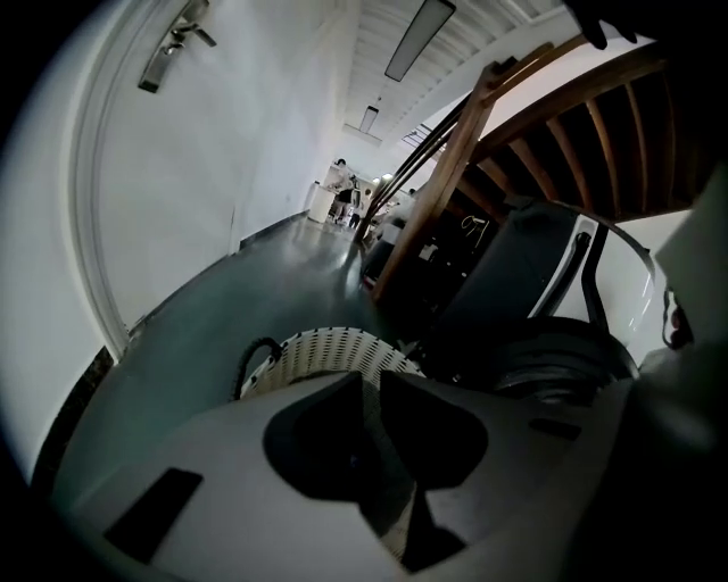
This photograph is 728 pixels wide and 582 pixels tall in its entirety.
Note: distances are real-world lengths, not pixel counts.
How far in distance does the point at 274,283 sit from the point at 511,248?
1258 millimetres

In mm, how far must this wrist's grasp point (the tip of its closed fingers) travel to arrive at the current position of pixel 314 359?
313

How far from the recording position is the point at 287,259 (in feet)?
4.591

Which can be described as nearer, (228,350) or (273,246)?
(228,350)

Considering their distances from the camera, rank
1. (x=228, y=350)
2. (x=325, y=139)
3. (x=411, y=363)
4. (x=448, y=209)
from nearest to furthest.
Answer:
(x=411, y=363)
(x=228, y=350)
(x=448, y=209)
(x=325, y=139)

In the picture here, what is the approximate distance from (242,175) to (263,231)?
2.633ft

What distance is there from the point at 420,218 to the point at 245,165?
1.195 meters

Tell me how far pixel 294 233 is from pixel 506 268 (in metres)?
2.227

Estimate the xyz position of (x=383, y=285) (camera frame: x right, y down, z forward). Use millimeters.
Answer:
(145, -27, 1315)

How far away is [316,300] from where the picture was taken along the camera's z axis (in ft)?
3.621

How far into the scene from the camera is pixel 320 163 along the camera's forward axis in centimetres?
284.6

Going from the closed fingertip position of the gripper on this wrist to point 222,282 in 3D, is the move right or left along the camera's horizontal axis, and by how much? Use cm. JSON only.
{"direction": "left", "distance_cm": 82.0}

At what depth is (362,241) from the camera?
296.3cm

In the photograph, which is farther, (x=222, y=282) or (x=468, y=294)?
(x=222, y=282)

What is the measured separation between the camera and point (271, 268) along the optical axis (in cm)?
116.5

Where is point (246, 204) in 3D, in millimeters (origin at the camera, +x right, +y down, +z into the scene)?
(-860, -619, 1018)

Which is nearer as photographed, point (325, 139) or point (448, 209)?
point (448, 209)

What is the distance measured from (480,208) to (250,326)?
191.9 cm

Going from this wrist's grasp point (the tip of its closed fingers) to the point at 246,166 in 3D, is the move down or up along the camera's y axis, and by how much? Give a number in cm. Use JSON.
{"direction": "up", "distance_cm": 82.2}

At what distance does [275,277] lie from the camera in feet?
3.603

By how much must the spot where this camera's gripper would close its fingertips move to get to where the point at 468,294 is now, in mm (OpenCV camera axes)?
(424, -29, 547)

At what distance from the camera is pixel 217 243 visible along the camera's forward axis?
2.777 ft

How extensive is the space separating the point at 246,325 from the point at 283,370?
1.809 feet

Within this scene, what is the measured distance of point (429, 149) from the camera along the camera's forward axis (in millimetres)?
1364

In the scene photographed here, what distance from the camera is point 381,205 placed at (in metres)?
2.349

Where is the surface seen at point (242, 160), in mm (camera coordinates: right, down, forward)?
(-721, -760, 738)

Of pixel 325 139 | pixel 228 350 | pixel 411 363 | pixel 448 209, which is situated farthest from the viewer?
pixel 325 139
